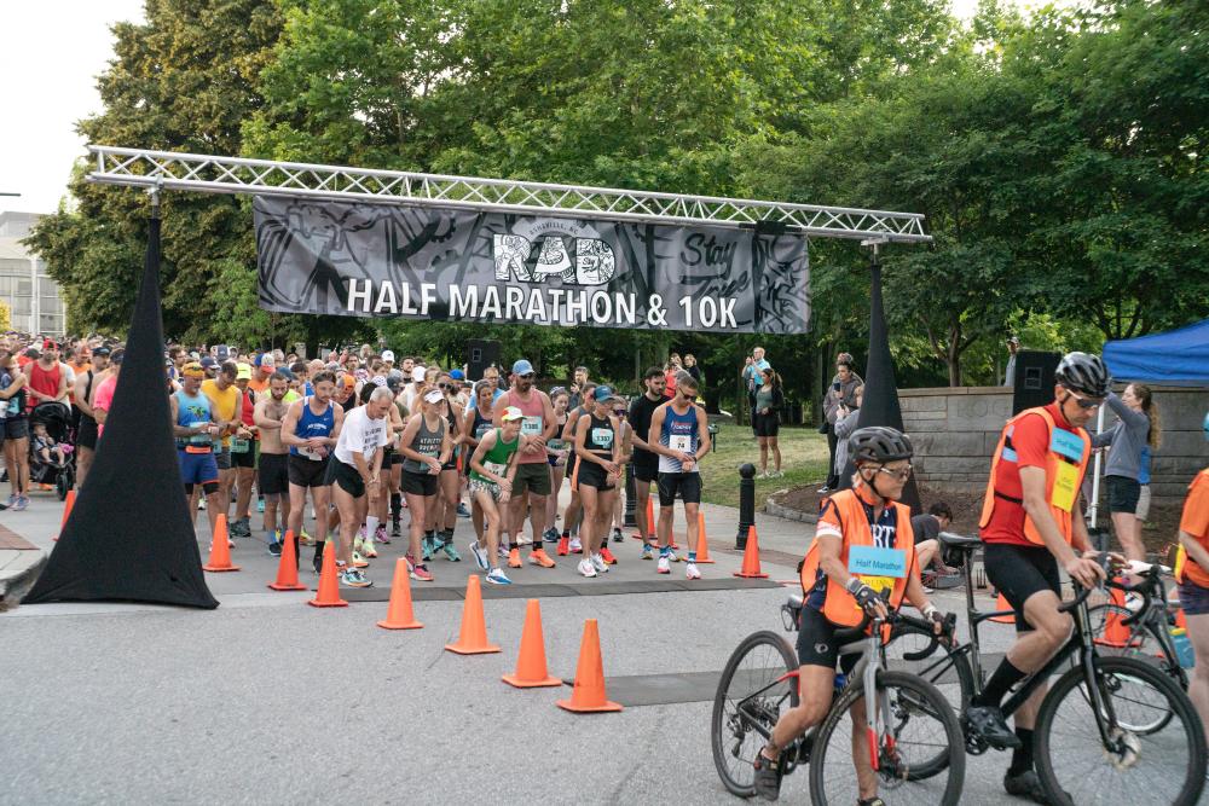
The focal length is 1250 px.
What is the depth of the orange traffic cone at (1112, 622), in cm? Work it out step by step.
Edge pixels: (1123, 592), (1107, 646)
Real span ≈ 28.7 cm
Span in the image = √((1123 − 1107)² + (646 − 592)²) = 56 px
Depth = focal length × real span ÷ span in the image = 1250 × 28.7 ÷ 56 = 640.6 cm
